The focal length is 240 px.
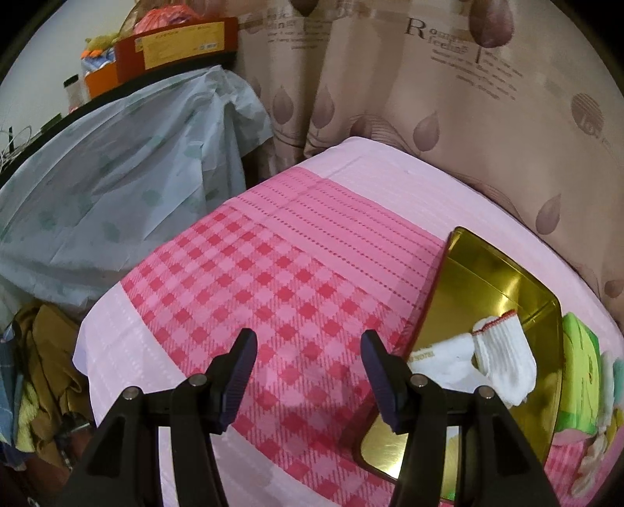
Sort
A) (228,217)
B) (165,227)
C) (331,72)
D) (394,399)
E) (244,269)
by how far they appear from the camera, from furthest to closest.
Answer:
(165,227), (331,72), (228,217), (244,269), (394,399)

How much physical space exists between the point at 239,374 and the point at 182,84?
680 millimetres

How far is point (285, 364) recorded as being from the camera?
6.83 inches

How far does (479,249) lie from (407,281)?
93mm

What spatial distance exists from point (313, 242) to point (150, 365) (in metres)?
0.201

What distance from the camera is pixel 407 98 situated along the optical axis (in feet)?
1.144

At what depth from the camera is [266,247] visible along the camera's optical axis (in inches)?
9.65

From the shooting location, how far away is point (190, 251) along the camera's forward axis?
0.236m

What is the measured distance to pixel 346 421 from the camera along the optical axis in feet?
0.484

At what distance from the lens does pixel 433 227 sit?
0.947ft

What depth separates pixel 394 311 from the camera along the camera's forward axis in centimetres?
20.8

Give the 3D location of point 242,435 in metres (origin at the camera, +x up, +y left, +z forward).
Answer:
(-0.121, 0.047, 0.137)

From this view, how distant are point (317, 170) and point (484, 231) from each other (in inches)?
11.03

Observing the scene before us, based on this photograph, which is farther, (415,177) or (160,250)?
(415,177)

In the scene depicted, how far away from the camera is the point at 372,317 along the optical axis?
20.4 cm

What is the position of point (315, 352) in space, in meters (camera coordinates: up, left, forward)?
(-0.068, -0.006, 0.181)

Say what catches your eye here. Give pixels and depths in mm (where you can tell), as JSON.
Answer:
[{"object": "ribbed sock", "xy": [503, 359], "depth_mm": 143}, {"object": "green pack", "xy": [581, 363]}, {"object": "gold tin", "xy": [488, 273], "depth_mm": 222}, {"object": "pink cloth", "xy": [273, 281], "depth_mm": 221}]

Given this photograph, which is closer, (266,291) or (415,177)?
(266,291)
